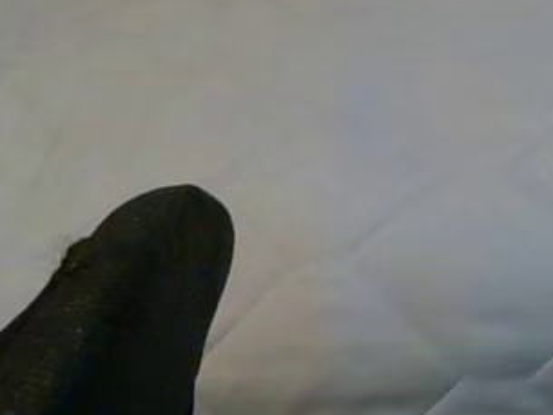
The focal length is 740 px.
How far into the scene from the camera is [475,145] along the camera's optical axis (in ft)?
1.478

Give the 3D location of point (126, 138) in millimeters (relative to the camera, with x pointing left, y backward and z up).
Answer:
(104, -544, 49)

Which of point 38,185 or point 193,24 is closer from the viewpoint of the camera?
point 38,185

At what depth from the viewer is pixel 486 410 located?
1.259ft

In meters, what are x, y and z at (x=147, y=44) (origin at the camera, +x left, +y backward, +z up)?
(0.106, -0.645, 0.138)

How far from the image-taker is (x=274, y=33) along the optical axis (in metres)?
0.614

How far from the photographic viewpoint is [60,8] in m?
0.742

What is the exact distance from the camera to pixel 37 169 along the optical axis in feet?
1.763

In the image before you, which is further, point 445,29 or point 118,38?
point 118,38

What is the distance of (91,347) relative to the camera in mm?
68

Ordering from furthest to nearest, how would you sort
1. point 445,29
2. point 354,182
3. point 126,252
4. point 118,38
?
point 118,38, point 445,29, point 354,182, point 126,252

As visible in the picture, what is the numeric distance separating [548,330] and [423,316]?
0.066 meters

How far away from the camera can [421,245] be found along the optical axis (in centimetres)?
41.2

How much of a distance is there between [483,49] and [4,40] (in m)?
0.431

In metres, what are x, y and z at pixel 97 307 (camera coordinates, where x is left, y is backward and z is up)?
(0.016, -0.072, -0.009)

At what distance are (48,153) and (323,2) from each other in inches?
10.13

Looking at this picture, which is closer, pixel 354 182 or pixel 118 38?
pixel 354 182

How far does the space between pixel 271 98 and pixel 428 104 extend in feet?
0.382

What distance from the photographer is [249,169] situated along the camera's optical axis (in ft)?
1.597

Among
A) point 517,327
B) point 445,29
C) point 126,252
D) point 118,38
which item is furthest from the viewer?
point 118,38

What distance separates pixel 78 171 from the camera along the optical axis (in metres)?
0.526

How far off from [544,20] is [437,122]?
142mm

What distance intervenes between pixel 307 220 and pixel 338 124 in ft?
0.290
